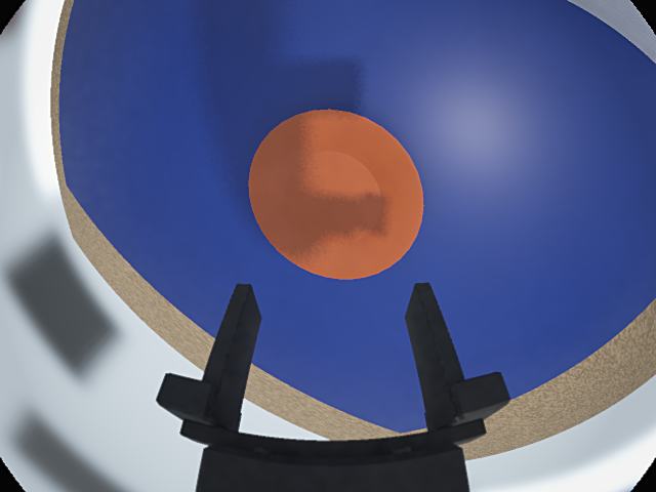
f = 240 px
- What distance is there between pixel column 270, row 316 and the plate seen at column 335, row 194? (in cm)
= 22.5
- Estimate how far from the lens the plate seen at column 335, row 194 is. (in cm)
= 20.8
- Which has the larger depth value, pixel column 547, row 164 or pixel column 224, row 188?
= pixel column 224, row 188
